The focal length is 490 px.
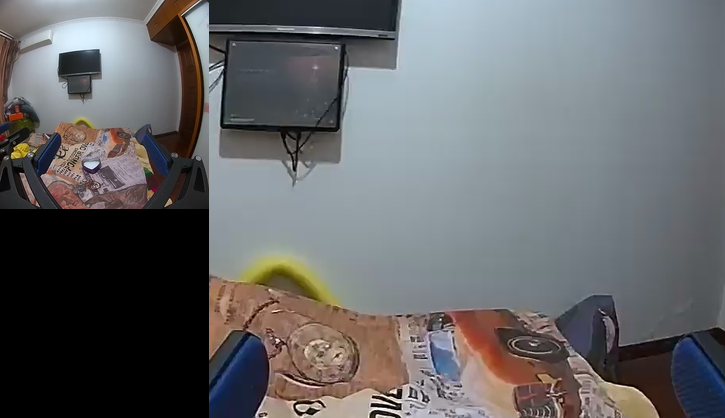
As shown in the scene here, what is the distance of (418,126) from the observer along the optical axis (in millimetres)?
1630

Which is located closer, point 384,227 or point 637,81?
point 384,227

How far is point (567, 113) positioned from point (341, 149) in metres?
0.847

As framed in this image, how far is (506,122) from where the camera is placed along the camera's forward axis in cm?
172.3

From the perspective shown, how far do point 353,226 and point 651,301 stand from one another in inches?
53.11

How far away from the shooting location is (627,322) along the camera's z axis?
203.9 cm

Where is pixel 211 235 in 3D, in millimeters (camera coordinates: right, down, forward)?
(-855, 92, 1466)

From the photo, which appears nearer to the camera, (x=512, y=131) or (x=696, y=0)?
(x=512, y=131)

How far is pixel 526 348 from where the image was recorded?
93.8cm

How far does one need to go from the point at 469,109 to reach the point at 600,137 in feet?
1.803

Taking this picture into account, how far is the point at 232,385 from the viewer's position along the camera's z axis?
9.3 centimetres

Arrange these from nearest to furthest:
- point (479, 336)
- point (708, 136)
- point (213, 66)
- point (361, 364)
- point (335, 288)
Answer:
1. point (361, 364)
2. point (479, 336)
3. point (213, 66)
4. point (335, 288)
5. point (708, 136)

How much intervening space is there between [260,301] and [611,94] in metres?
1.531

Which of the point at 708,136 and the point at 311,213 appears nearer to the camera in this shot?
the point at 311,213

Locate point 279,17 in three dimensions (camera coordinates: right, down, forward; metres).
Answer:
(-0.595, -0.604, 1.369)

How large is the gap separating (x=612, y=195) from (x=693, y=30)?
34.61 inches

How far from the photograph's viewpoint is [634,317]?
204.8 centimetres

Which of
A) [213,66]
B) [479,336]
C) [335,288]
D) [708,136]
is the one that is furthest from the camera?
[708,136]

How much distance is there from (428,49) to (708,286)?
1.729 m

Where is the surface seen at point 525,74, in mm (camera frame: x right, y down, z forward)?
(213, -490, 1719)

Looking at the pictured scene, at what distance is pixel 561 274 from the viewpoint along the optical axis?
1.889 metres

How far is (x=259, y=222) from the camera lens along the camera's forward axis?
1.512 meters

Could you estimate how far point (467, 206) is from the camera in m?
1.724
